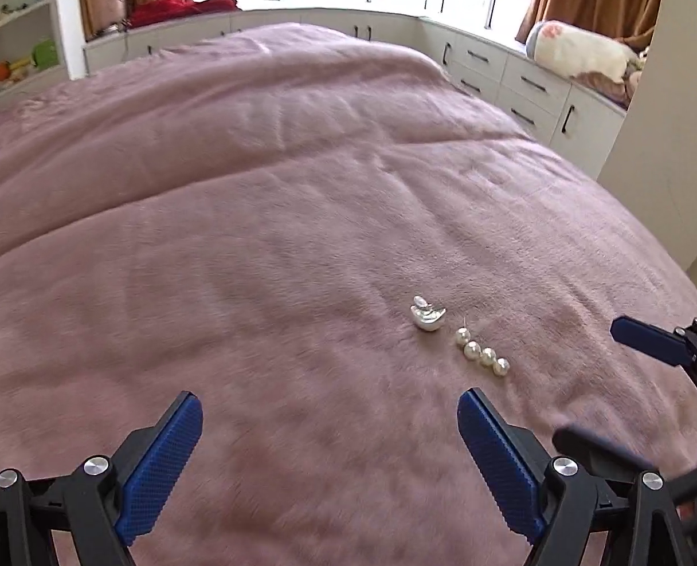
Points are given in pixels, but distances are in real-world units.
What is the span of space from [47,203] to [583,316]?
0.566m

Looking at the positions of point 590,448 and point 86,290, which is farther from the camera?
point 86,290

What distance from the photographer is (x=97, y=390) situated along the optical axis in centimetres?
18.3

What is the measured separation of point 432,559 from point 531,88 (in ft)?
5.363

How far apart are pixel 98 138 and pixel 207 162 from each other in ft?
0.651

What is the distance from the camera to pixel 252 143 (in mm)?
382

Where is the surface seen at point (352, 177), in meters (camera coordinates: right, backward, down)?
(0.005, -0.360, -0.111)

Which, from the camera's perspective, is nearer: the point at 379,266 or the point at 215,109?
the point at 379,266

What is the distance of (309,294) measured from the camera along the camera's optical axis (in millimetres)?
252

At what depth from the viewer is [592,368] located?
21.9cm

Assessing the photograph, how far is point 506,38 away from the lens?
1.486 metres

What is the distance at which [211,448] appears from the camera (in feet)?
0.563

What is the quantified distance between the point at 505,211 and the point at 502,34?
2.168m

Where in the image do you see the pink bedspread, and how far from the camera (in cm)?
(231, 225), 29.5 cm

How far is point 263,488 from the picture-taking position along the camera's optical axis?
0.527 feet

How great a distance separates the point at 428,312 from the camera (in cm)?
24.5

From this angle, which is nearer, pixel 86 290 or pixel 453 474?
pixel 453 474

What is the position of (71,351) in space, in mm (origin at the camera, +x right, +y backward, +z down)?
(-204, -197, 49)
